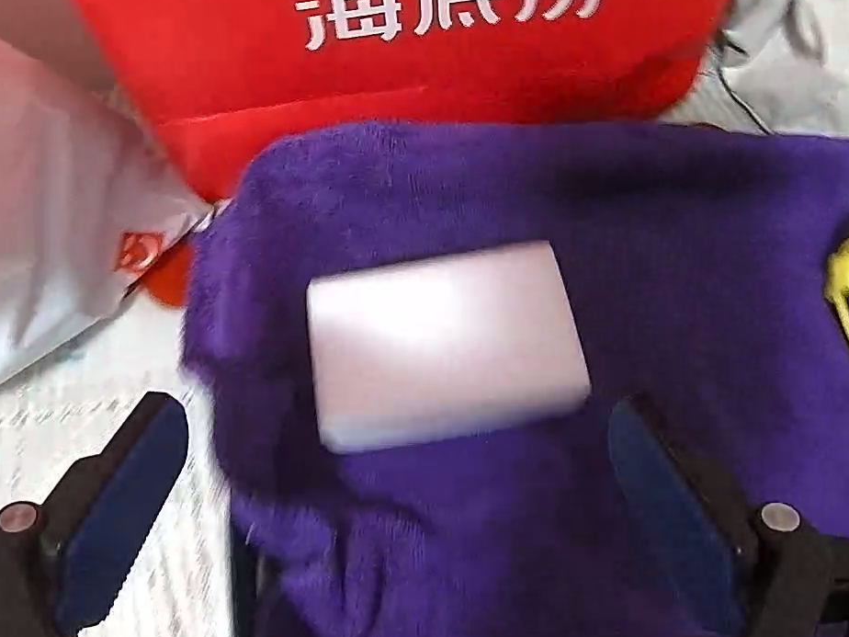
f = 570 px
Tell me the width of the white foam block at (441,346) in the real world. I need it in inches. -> about 2.2in
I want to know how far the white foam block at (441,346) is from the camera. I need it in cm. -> about 16.3cm
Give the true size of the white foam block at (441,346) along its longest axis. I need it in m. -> about 0.080m
